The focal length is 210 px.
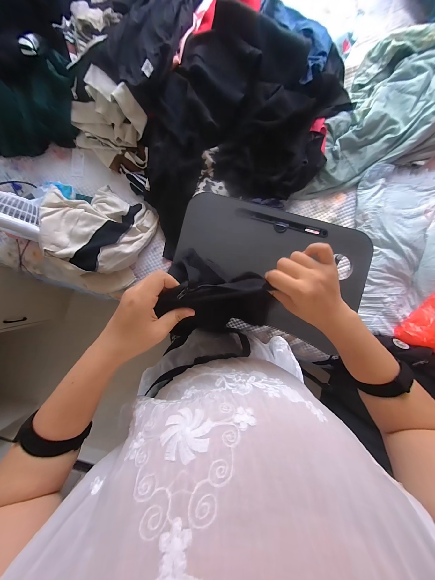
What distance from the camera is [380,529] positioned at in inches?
5.92

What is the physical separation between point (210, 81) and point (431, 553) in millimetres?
1043

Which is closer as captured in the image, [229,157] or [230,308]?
[230,308]

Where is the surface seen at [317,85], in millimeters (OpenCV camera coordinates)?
(378, -770, 779)

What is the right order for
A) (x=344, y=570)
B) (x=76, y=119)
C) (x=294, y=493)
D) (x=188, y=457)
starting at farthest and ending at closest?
(x=76, y=119) > (x=188, y=457) > (x=294, y=493) > (x=344, y=570)

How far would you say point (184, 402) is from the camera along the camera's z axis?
0.256 metres

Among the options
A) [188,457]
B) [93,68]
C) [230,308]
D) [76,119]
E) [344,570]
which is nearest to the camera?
[344,570]

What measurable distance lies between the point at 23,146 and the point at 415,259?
1.665 metres

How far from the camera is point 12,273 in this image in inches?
39.81

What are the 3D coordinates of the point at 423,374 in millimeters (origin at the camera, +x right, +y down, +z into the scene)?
(741, 305, 745)

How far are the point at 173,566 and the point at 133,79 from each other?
3.511 feet

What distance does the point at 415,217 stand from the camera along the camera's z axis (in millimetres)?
862

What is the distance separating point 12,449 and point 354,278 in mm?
826

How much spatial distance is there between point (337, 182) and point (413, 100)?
0.424 metres

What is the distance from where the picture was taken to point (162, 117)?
29.20 inches

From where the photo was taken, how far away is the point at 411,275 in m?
0.885

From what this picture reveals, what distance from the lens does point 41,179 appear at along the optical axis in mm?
896

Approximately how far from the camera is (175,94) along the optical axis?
2.415 feet

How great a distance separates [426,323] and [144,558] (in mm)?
1080

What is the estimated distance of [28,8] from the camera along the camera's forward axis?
70.2 cm

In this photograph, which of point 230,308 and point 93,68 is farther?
point 93,68

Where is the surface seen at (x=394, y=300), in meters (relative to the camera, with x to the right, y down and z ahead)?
(0.735, 0.044, 0.856)

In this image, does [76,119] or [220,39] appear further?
[76,119]
